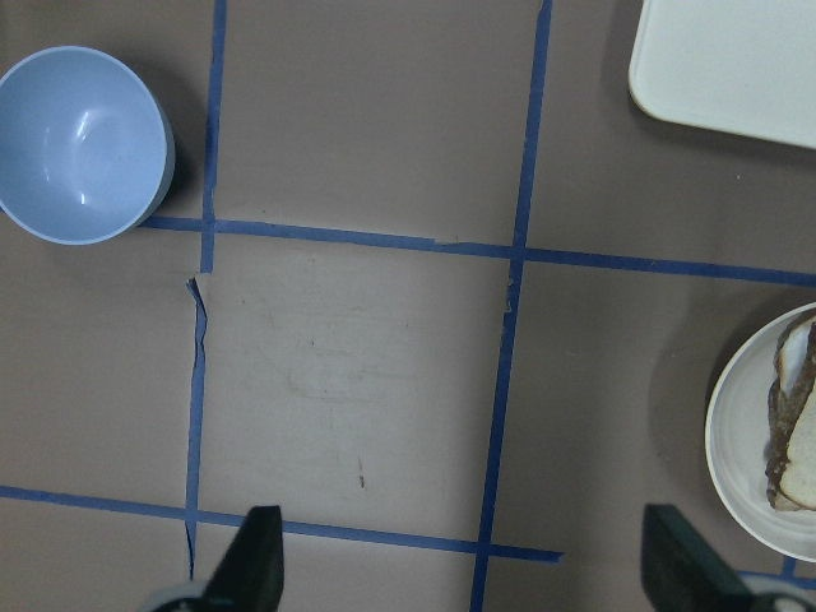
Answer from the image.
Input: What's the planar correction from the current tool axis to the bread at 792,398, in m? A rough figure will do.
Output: Right by 0.26 meters, down by 0.04 meters.
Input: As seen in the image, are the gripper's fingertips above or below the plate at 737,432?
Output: Below.
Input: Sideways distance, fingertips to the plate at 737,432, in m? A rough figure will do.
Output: Right by 0.23 meters.
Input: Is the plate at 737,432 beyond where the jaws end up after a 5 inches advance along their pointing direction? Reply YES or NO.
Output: YES.
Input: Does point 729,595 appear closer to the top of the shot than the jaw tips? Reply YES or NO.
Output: NO.
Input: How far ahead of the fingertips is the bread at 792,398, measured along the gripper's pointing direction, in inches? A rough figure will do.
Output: 10 inches.
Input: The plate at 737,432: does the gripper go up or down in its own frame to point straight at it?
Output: Down.
